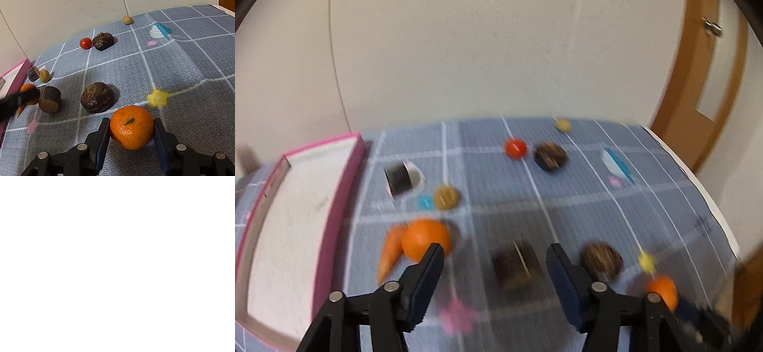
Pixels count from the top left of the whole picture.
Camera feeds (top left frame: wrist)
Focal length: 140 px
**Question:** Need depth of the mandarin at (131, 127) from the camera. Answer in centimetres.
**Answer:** about 9.8 cm

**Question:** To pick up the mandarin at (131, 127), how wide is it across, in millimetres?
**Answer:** about 35 mm

